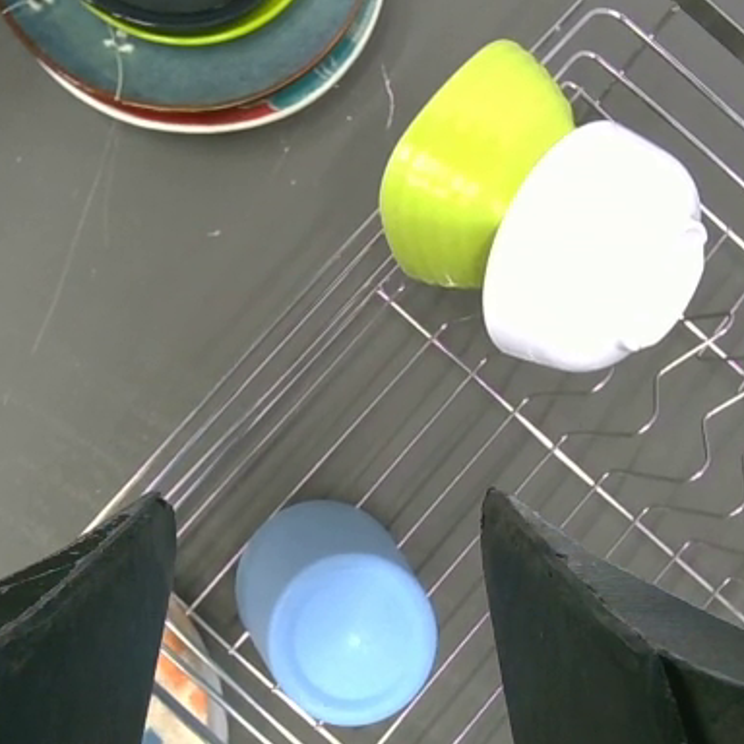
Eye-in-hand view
Input: Sharing only one half of the picture, left or right, which half would mostly leave out the dark teal plate at (x=121, y=68)?
1) right
2) left
Output: 1
Input: Was the camera aimed too far right to have the dark teal plate at (x=121, y=68) centred?
1) yes
2) no
Output: 1
